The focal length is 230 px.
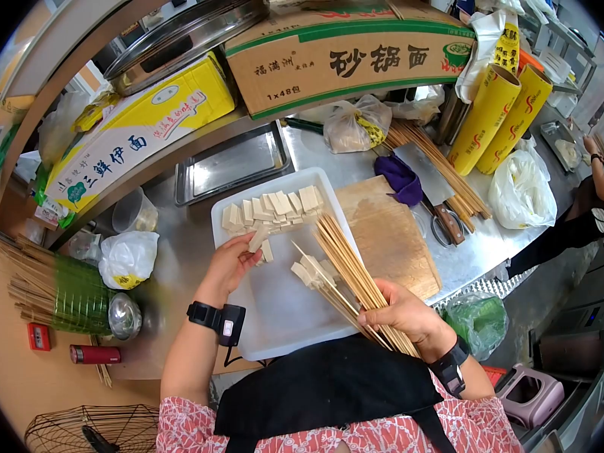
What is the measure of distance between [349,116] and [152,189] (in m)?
0.728

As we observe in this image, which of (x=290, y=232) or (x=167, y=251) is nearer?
(x=290, y=232)

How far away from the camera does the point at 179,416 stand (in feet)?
0.610

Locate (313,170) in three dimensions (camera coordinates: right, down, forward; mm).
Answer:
(26, -125, 506)

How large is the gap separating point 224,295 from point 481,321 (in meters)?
1.342

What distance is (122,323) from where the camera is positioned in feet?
1.728

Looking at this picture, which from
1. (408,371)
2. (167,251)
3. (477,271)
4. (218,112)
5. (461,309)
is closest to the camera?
(408,371)

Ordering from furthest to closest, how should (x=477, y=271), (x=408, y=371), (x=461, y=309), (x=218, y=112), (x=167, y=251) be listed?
1. (x=461, y=309)
2. (x=167, y=251)
3. (x=477, y=271)
4. (x=218, y=112)
5. (x=408, y=371)

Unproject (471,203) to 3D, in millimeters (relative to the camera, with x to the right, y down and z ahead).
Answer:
(481, -68, 529)

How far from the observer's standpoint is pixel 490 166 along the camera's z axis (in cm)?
55.7

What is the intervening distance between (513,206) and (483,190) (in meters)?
0.173

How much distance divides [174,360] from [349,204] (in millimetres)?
501

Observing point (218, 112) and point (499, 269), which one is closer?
point (218, 112)

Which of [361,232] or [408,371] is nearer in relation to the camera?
[408,371]

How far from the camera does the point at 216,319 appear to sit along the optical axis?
1.079 feet

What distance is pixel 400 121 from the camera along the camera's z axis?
674 mm

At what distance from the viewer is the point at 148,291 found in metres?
0.604

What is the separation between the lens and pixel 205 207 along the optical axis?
0.664m

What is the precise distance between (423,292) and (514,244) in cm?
39.2

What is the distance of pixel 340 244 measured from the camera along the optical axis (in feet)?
1.094

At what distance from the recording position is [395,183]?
0.555m

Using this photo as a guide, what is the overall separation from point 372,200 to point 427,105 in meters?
0.293

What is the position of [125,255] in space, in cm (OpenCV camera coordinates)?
(-49.0, 7.5, 50.3)
